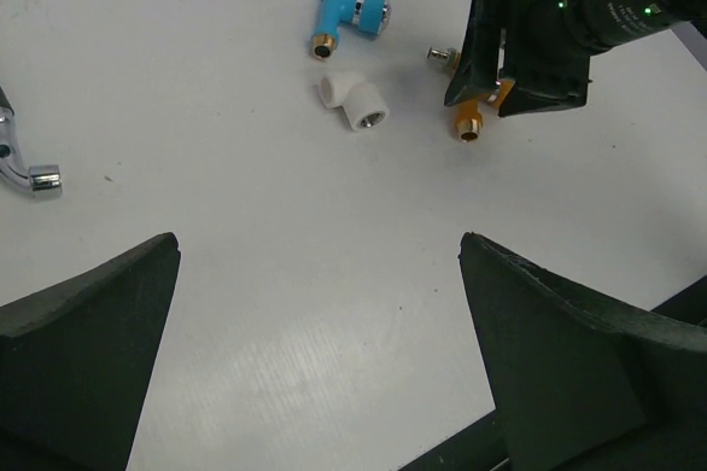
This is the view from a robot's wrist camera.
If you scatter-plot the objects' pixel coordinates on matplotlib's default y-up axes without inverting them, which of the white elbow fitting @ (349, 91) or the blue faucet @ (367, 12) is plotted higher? The white elbow fitting
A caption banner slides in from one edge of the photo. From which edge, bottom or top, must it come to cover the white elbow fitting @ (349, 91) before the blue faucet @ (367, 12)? Bottom
